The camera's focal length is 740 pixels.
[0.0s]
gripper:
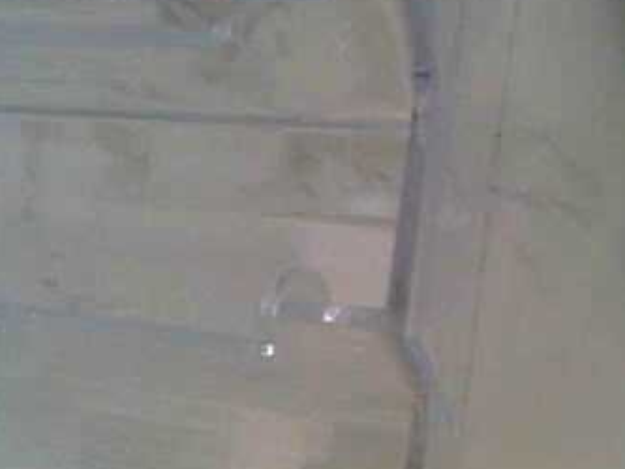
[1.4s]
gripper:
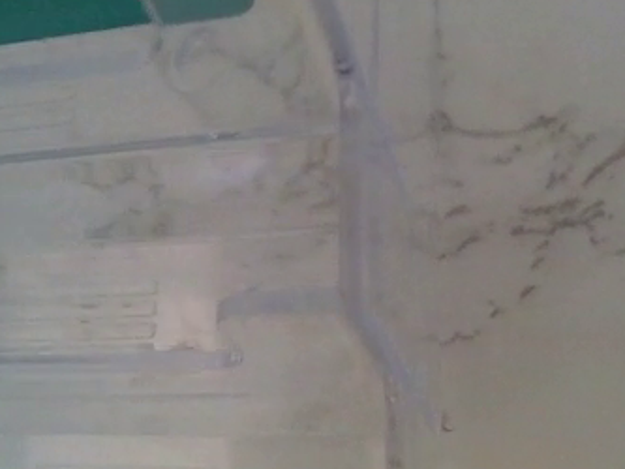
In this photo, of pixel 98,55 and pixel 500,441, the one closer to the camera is pixel 500,441.
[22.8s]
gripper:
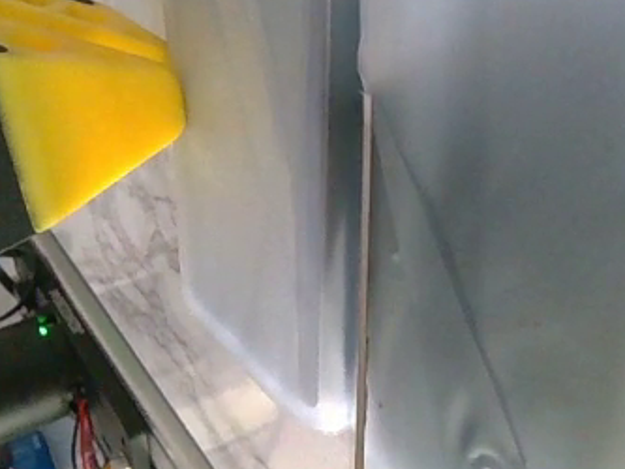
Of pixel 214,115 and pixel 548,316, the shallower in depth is pixel 548,316.
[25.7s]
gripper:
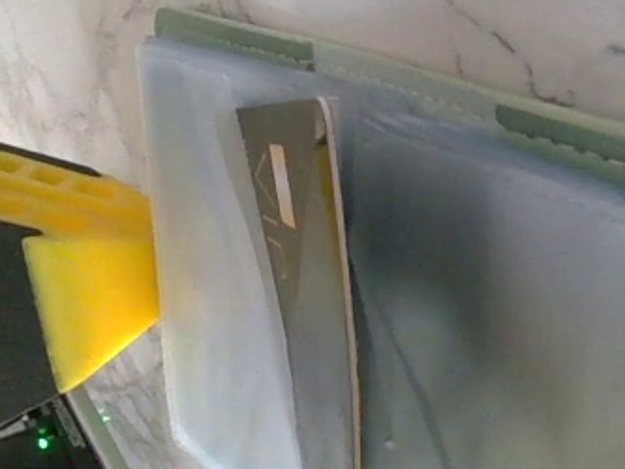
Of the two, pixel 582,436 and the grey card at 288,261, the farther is the grey card at 288,261.
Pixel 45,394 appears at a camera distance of 16.0 cm.
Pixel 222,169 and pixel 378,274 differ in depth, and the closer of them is pixel 378,274.
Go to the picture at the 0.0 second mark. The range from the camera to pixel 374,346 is 11.2 cm.
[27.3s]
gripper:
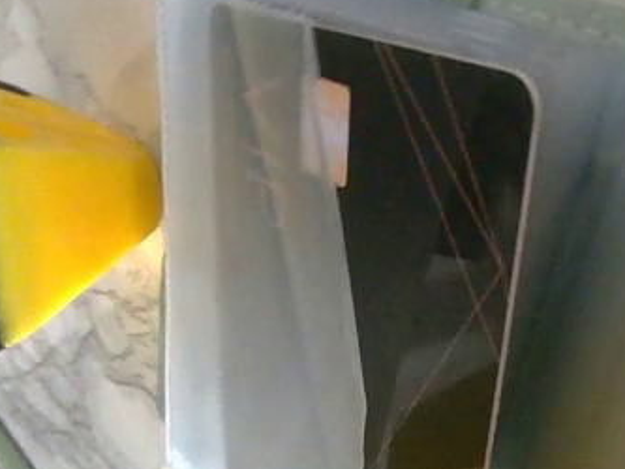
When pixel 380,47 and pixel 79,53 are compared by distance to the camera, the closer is pixel 380,47.
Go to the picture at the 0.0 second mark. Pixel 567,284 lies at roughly 10.6 cm from the camera.
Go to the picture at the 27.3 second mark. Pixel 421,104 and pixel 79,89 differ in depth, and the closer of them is pixel 421,104.
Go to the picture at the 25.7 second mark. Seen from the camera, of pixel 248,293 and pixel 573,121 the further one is pixel 248,293.
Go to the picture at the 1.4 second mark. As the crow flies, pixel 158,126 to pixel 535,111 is 6.8 cm.
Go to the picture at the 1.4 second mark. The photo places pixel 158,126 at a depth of 13.9 cm.
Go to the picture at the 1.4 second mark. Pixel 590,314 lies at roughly 11.1 cm from the camera.
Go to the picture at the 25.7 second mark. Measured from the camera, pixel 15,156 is 19.5 cm away.
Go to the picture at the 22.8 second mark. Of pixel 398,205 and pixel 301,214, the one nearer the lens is pixel 398,205.
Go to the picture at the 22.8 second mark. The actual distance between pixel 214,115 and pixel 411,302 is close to 6.1 cm.
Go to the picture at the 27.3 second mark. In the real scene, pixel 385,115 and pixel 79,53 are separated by 10.5 cm, point to point.
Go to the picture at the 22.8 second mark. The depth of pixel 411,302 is 11.2 cm.
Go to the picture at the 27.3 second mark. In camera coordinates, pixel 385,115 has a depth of 8.0 cm.
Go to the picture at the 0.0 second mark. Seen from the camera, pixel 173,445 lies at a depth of 11.8 cm.
